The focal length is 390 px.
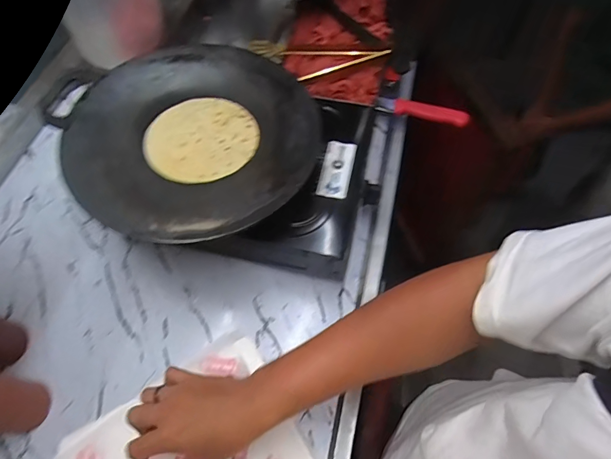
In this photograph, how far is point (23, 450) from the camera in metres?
0.456

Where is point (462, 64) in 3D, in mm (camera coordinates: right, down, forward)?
(557, -585, 1376)

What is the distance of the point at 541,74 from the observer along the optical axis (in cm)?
128.6

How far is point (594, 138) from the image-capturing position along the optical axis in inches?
55.64

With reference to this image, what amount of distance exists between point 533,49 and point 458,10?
28.6 centimetres

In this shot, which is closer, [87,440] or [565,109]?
[87,440]

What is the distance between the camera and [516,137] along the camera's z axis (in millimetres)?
1492

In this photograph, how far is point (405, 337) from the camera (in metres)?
0.366

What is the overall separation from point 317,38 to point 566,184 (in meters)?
1.358

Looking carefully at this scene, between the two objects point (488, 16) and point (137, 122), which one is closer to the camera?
point (137, 122)

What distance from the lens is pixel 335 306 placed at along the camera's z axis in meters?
0.542

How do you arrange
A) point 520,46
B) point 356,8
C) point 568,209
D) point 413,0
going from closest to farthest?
point 356,8
point 413,0
point 520,46
point 568,209

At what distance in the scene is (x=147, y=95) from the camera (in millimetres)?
536

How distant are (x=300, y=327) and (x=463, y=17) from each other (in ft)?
3.560

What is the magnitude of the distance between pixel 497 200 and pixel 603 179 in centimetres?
37.2

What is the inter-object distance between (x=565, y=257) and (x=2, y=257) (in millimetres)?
690

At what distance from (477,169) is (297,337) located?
1.339 metres

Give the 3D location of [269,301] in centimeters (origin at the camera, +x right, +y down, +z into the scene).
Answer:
(-5.0, 10.1, 54.0)

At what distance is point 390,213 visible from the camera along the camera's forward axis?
0.606 m

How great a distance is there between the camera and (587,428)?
0.689ft

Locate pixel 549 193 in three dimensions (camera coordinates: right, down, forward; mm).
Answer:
(1001, -147, 1590)

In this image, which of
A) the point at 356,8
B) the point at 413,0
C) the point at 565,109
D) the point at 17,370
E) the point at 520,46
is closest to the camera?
the point at 17,370
